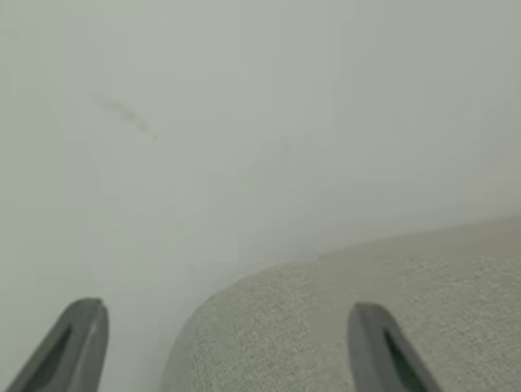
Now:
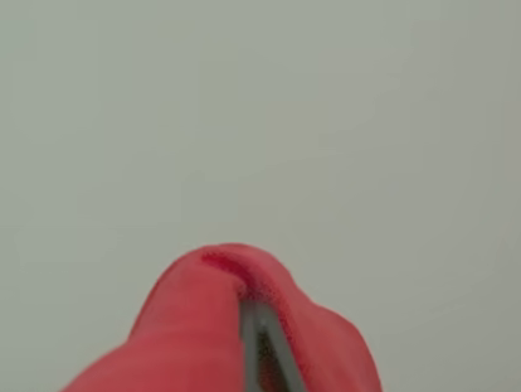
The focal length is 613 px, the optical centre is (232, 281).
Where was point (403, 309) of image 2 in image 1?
out of view
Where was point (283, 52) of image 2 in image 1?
out of view
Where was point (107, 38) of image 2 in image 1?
out of view
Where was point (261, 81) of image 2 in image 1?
out of view
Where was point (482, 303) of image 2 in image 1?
out of view
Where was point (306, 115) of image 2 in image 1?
out of view
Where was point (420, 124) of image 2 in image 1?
out of view
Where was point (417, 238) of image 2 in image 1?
out of view
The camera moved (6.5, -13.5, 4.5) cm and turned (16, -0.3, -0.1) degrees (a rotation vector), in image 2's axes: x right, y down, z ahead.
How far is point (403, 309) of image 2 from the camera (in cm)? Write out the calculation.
In image 1: out of view, so can't triangulate
Depth ≈ 50.8 cm
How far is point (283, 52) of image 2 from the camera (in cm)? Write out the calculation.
In image 1: out of view, so can't triangulate
Depth ≈ 44.4 cm
